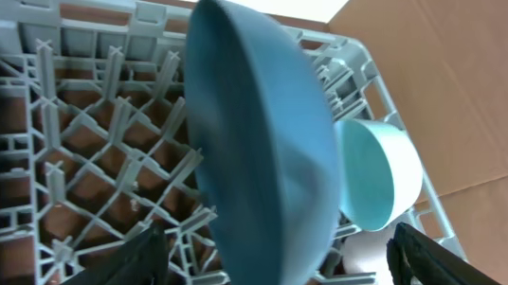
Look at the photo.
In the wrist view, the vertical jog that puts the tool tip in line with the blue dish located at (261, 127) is 1.8 cm up.
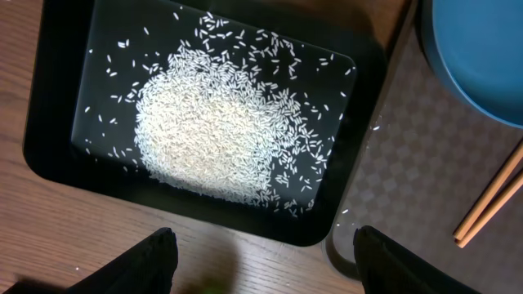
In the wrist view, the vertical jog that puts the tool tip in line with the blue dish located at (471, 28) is 6.5 cm up.
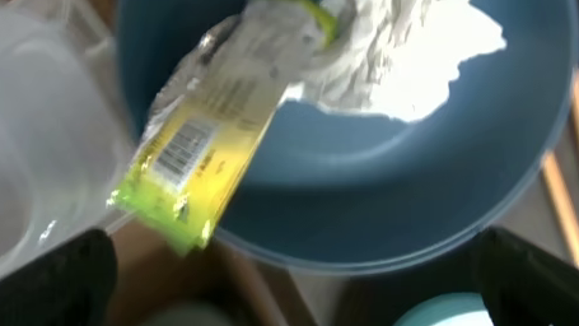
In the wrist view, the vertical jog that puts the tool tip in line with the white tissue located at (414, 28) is 1.9 cm up.
